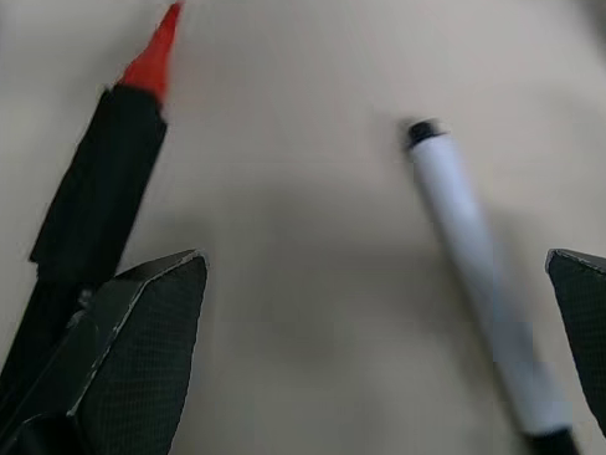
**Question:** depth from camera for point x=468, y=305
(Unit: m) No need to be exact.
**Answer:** ~0.11 m.

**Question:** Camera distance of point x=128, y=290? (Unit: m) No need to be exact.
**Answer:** ~0.07 m.

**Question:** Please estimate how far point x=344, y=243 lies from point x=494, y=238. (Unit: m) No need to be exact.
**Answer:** ~0.04 m.

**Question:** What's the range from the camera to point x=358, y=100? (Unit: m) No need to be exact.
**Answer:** ~0.13 m.

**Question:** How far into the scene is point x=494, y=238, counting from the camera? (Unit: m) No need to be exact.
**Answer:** ~0.11 m.

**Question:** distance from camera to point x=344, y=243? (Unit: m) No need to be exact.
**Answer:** ~0.11 m.

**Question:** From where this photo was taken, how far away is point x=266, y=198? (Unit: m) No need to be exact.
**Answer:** ~0.12 m.

